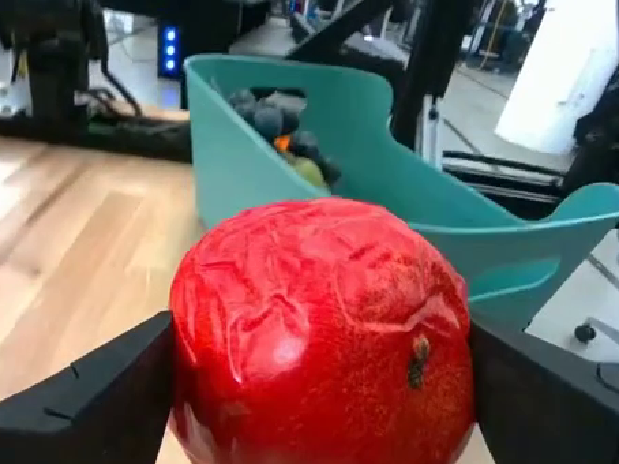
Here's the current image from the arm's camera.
- To move the teal bin at (514, 257) off the picture by the shortest route, should it be slid right or left?
- Right.
- Does hugging the left side of the frame give more or less clearance from the teal bin at (514, 257) than hugging the right side?
- More.
